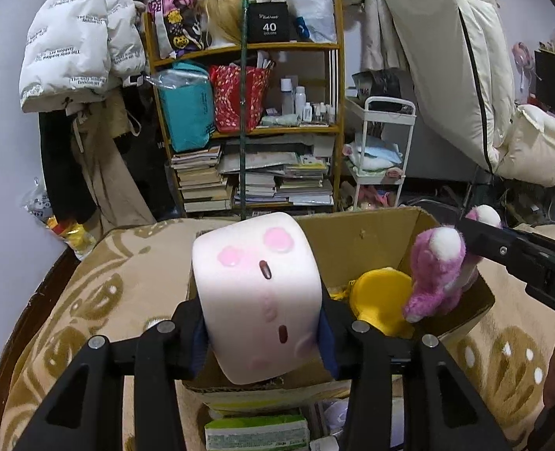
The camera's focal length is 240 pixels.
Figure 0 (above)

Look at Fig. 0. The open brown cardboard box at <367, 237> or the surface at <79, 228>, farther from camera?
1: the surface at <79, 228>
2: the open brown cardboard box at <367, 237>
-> 1
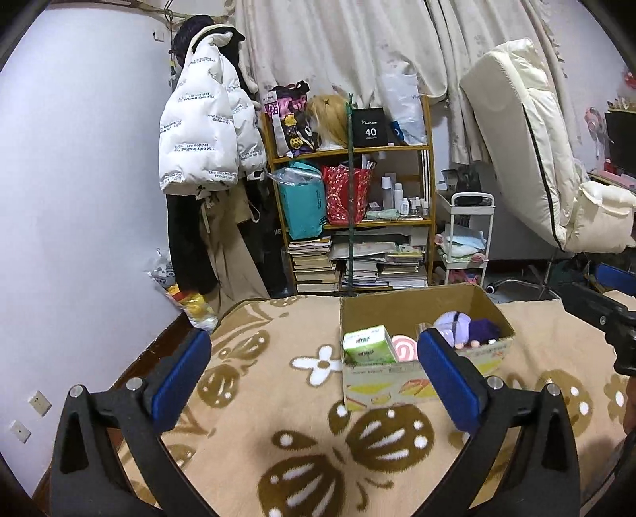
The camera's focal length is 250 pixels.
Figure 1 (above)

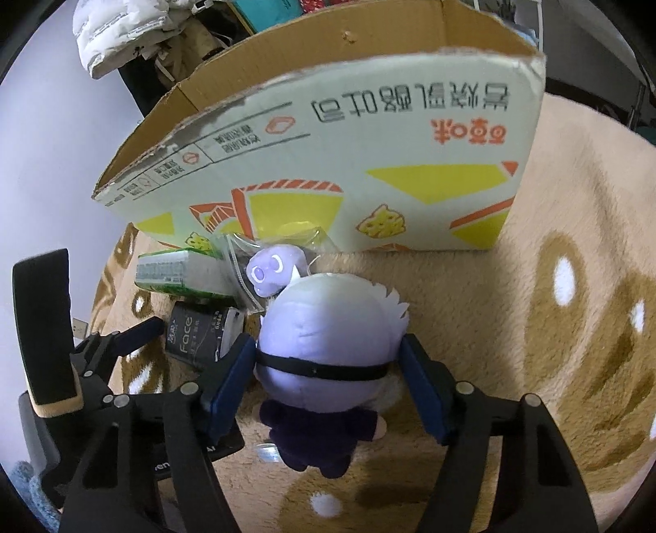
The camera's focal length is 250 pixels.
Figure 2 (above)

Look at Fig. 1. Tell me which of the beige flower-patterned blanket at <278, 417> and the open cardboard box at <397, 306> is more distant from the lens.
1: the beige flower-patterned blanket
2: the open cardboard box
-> 2
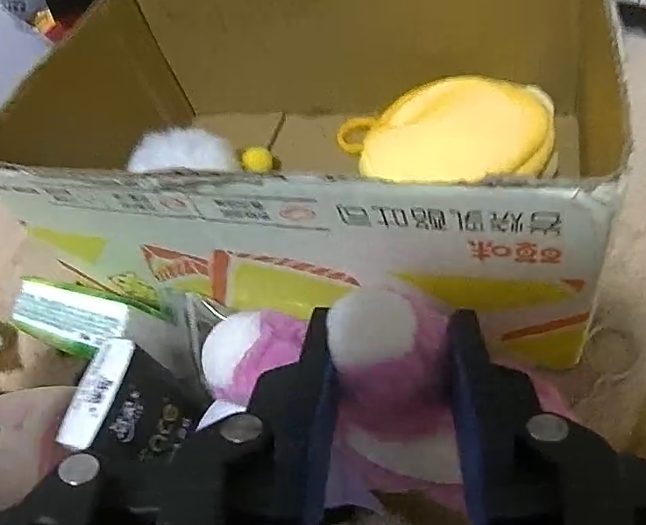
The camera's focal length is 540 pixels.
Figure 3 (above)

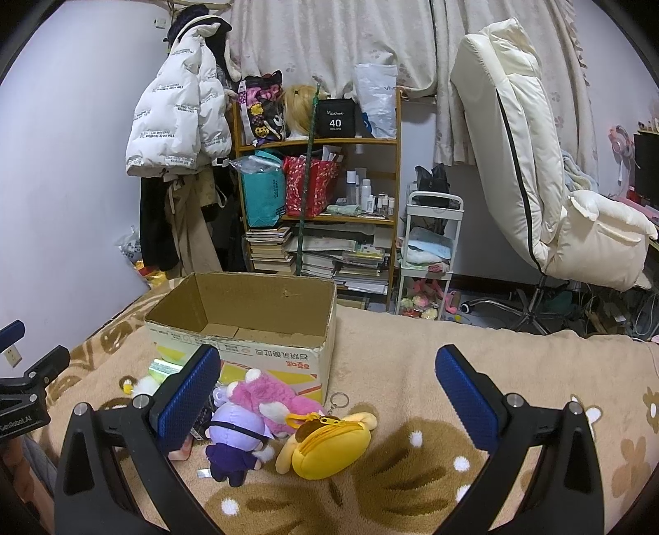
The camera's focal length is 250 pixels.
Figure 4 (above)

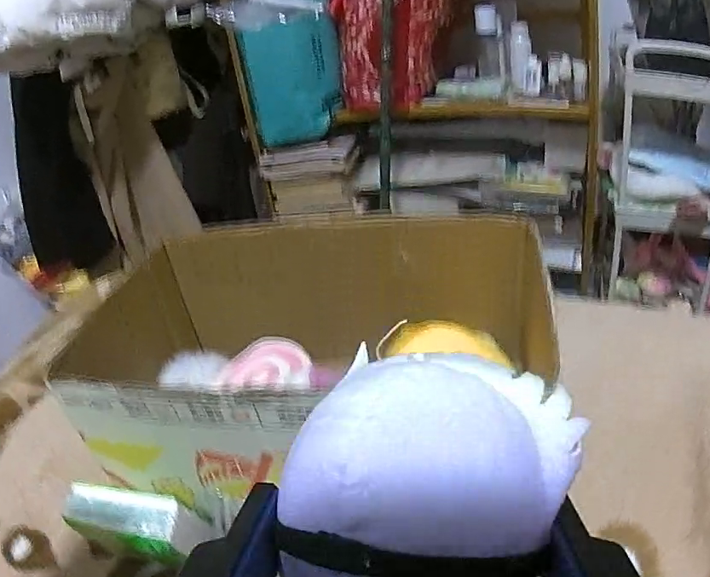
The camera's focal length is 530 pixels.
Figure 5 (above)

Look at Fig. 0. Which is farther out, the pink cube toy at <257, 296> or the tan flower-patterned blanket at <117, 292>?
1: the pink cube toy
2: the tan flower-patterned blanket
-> 2
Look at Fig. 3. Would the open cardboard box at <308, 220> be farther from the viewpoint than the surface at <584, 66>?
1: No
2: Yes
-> 1
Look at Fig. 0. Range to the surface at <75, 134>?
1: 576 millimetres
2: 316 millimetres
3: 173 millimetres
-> 1
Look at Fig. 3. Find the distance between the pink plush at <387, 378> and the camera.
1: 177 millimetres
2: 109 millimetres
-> 2
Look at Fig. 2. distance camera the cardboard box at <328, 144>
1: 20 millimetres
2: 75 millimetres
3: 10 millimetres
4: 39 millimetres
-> 2
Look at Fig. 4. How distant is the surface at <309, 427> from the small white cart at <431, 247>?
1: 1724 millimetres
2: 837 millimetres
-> 2
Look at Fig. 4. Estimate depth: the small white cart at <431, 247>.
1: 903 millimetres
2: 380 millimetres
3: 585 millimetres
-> 1
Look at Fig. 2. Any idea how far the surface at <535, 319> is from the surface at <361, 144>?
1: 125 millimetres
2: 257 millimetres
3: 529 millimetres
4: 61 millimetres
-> 1
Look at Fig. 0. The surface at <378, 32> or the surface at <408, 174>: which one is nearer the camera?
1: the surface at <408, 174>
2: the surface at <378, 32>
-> 2
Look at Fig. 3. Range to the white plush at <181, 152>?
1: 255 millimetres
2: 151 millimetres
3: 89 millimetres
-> 1
